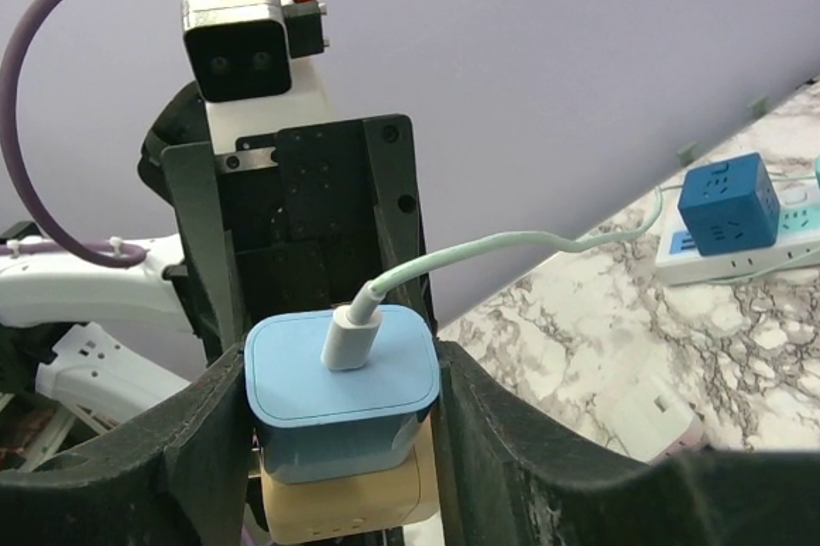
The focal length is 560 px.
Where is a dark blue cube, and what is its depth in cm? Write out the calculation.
Location: (728, 206)
Opposite edges: (684, 219), (775, 195)
Apparent size = √((775 - 684)² + (219 - 195)²) = 94 px
Physical size ≈ 7.7 cm
Depth = focal length · physical size / apparent size = 560 · 7.7 / 94 = 45.9 cm
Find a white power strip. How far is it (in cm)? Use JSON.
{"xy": [680, 264], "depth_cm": 51.9}
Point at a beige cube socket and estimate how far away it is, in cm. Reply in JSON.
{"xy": [383, 500], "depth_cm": 15.0}
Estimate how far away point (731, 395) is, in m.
0.420
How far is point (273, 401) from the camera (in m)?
0.115
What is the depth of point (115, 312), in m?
0.410
